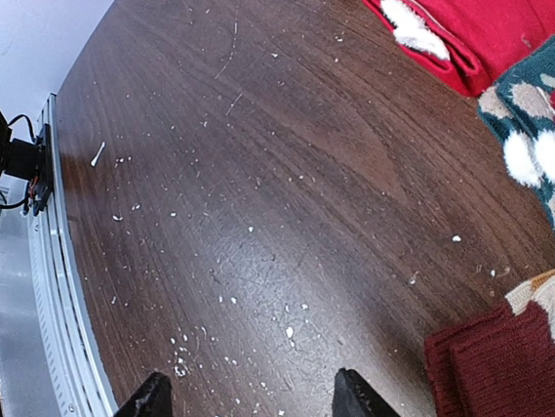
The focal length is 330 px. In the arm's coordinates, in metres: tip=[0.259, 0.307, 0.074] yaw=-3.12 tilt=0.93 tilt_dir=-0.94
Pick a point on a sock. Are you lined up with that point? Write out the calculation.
Sock: pixel (491, 22)
Spot straight below the gripper: (334, 361)
Offset right in the picture ≈ 0.107 m
Offset up in the picture ≈ 0.141 m
Picture right, in the arm's axes = (cos(yaw), sin(yaw)) = (cos(-3.12), sin(-3.12)) = (-1.000, -0.022)
Picture up, in the arm's axes = (-sin(yaw), cos(yaw)) = (0.022, -1.000)
Move = offset right × picture right + offset up × picture up = 0.107 × (-1.000, -0.022) + 0.141 × (0.022, -1.000) = (-0.104, -0.143) m
Target = tip + move = (0.259, 0.307) + (-0.104, -0.143) = (0.155, 0.164) m
Distance to move = √((-0.104)² + (-0.143)²) = 0.177 m
Lined up (within 0.02 m)? 0.177 ≥ 0.02, so no
